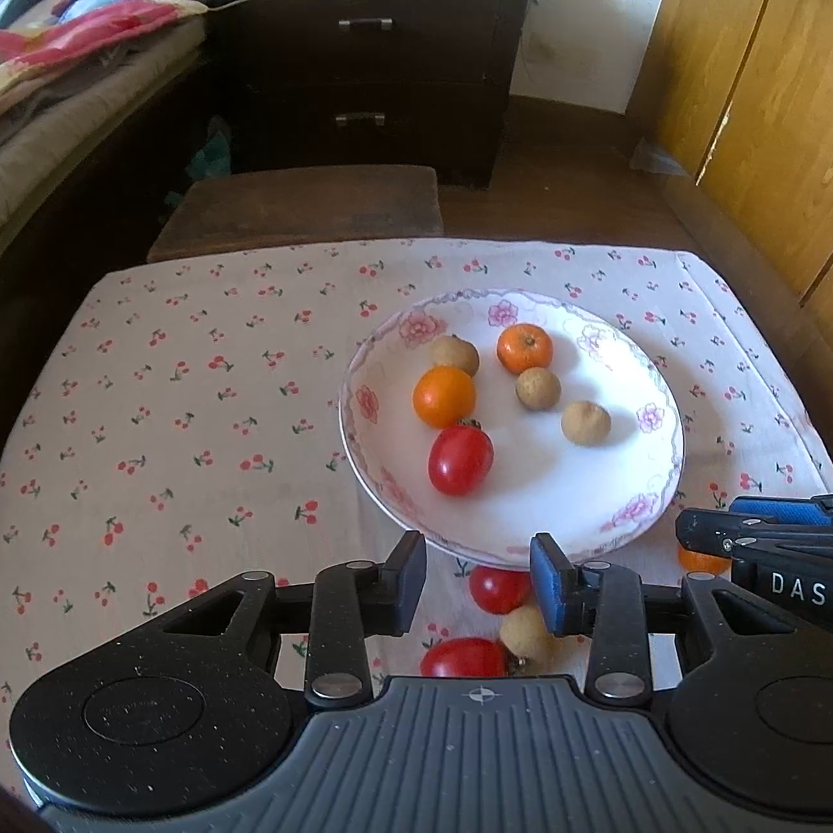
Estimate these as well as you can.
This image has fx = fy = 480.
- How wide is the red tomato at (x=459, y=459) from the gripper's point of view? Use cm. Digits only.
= 3.1
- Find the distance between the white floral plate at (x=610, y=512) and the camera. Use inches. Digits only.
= 9.5
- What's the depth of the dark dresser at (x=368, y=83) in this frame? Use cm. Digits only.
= 69.3
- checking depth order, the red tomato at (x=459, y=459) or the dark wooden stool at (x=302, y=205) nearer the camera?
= red tomato
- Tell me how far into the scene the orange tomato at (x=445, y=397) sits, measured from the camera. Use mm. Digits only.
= 249
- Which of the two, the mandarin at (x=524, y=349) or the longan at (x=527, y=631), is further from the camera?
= mandarin
